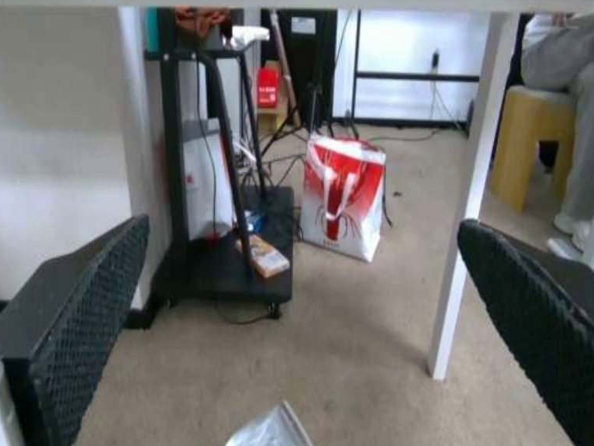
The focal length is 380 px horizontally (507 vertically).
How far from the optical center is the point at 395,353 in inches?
40.52

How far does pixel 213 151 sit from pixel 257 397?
1.830 feet

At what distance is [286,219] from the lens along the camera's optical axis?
4.648ft

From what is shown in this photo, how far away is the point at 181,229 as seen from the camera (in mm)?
1079

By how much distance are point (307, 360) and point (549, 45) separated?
1.473 meters

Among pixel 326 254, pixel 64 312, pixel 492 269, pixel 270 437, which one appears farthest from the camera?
pixel 326 254

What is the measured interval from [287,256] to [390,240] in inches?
19.74

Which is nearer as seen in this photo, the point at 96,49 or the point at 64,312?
the point at 64,312

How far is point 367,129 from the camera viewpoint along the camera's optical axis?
9.346 feet

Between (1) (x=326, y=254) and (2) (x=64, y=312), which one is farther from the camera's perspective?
(1) (x=326, y=254)

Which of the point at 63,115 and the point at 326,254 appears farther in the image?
the point at 326,254

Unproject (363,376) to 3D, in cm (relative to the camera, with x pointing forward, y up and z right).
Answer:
(95.8, -28.8, 16.3)

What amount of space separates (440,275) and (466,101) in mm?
1880

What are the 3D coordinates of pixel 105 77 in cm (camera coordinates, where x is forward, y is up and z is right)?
(82.6, 25.0, -44.0)

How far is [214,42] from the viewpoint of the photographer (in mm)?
970

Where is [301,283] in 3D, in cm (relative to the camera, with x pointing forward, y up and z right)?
(125.8, -15.1, 1.1)

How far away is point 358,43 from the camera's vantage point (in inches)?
98.00

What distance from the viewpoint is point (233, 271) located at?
1.139 m

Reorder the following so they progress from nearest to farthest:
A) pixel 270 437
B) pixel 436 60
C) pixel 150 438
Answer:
1. pixel 270 437
2. pixel 150 438
3. pixel 436 60

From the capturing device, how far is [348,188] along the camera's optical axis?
131.7cm

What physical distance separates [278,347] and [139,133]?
562 millimetres

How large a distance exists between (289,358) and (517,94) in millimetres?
1463

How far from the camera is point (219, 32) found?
979 mm
